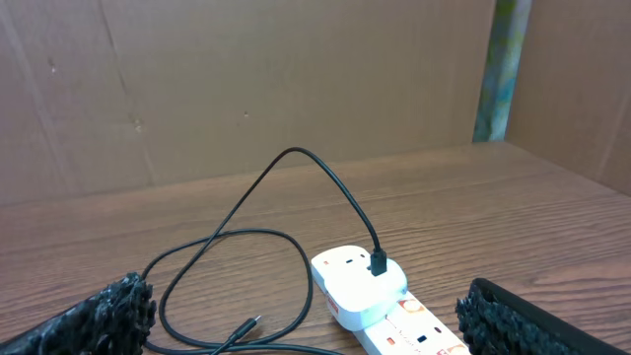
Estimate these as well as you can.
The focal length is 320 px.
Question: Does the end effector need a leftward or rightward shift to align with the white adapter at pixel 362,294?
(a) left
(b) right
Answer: b

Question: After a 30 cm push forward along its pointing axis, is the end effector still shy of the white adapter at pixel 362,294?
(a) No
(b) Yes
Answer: a

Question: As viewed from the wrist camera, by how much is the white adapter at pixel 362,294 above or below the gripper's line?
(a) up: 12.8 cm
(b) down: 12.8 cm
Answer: b

